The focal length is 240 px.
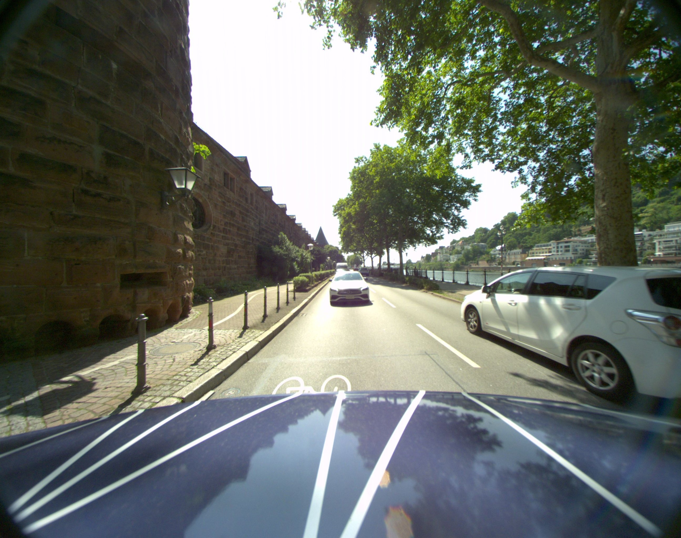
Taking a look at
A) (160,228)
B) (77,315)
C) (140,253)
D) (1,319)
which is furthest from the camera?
(160,228)

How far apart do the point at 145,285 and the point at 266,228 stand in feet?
63.9

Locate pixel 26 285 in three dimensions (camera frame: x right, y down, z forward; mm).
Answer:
(-4789, 217, 3627)

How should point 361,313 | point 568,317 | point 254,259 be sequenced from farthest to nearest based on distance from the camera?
point 254,259
point 361,313
point 568,317

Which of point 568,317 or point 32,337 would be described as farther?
point 32,337

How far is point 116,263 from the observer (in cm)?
460

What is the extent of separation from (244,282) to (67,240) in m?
15.1

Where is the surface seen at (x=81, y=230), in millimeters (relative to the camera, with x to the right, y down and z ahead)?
(-4491, -706, 4123)

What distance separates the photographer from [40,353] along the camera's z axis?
4.03 meters

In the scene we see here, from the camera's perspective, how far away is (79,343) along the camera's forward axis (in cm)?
414

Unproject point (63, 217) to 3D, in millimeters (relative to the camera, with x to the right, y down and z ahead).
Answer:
(-4610, -904, 3960)

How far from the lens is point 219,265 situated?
48.2 ft

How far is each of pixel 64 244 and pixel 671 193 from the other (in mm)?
16658

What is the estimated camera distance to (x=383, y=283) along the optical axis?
26.3 metres

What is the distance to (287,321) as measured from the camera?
7.37m

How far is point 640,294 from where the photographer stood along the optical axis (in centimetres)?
259

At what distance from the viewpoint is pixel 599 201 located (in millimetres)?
6081

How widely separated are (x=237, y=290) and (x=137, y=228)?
997 cm

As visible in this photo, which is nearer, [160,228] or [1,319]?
[1,319]

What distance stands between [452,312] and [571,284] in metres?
6.66

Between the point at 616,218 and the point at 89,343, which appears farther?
the point at 616,218

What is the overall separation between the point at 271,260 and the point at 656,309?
2170 centimetres

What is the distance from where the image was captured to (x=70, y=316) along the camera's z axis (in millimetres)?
4019
